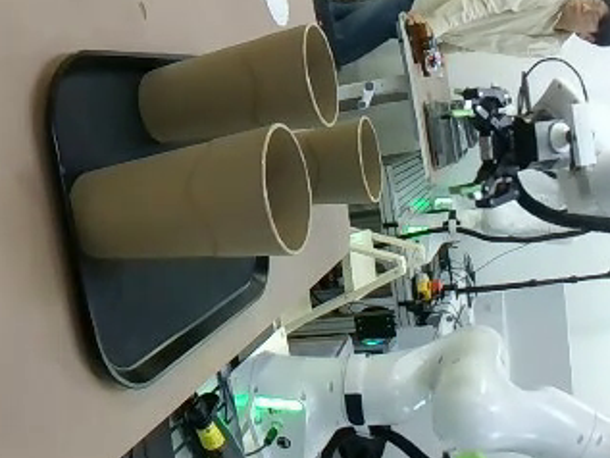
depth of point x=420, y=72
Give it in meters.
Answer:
2.030 meters
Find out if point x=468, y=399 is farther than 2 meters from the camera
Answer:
no
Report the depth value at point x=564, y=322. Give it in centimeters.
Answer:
275.8 centimeters
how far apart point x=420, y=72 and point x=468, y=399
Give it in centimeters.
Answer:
134.0 centimeters
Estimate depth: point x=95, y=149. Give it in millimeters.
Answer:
501 millimeters
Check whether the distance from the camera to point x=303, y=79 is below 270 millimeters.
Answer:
no
